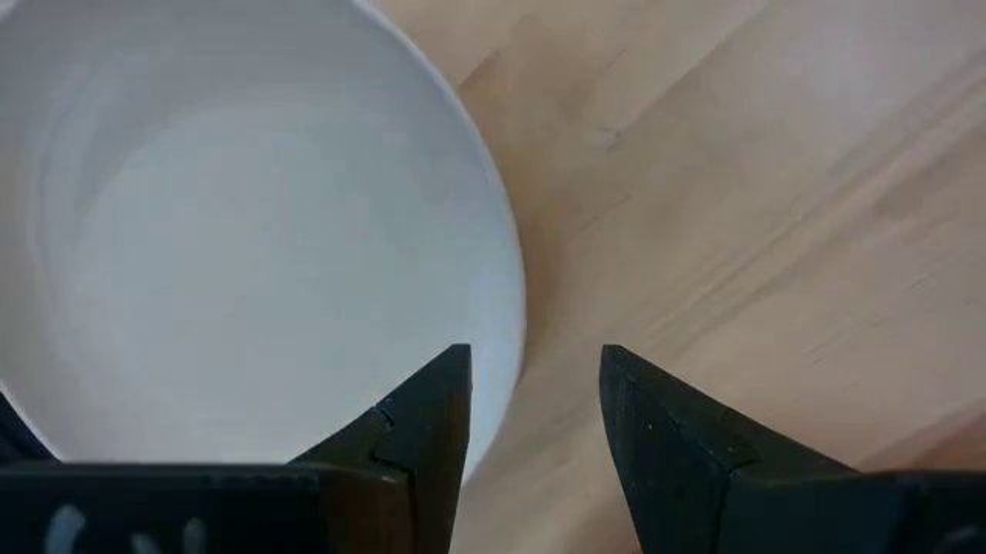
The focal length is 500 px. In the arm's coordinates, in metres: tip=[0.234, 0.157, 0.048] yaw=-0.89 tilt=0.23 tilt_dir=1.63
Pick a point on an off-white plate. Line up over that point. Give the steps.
Off-white plate: at (258, 236)
Where the gripper would land: (561, 301)
Error right in the picture ~ -0.110 m
Error up in the picture ~ 0.020 m
Picture right, in the arm's axes = (cos(yaw), sin(yaw)) = (cos(-0.89), sin(-0.89)) = (0.629, -0.777)
Picture up, in the arm's axes = (-sin(yaw), cos(yaw)) = (0.777, 0.629)
Move = error right * picture right + error up * picture up = -0.110 * (0.629, -0.777) + 0.020 * (0.777, 0.629) = (-0.054, 0.098) m
New position = tip + move = (0.234, 0.157) + (-0.054, 0.098) = (0.180, 0.255) m
Distance to move = sqrt((-0.054)**2 + 0.098**2) = 0.112 m
Lined up already (within 0.02 m)? 0.112 >= 0.02, so no
